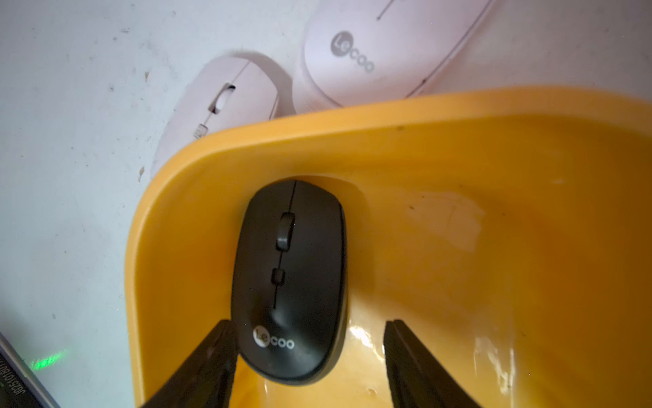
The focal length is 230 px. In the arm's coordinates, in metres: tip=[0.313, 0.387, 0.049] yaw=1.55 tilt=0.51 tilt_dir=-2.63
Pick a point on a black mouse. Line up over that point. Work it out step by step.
Black mouse: at (288, 276)
Spot straight below the gripper: (321, 324)
Error right in the picture ~ -0.016 m
Error up in the picture ~ 0.019 m
Picture right, in the arm's axes = (cos(yaw), sin(yaw)) = (cos(1.55), sin(1.55)) = (0.021, 1.000)
Picture up, in the arm's axes = (-sin(yaw), cos(yaw)) = (-1.000, 0.021)
Move = error right * picture right + error up * picture up = -0.016 * (0.021, 1.000) + 0.019 * (-1.000, 0.021) = (-0.019, -0.016) m
Goal = tip + move = (0.313, 0.387) + (-0.019, -0.016) = (0.294, 0.371) m
Distance to move = sqrt((-0.019)**2 + (-0.016)**2) = 0.025 m
Lined up before the move (within 0.02 m)? 0.025 >= 0.02, so no
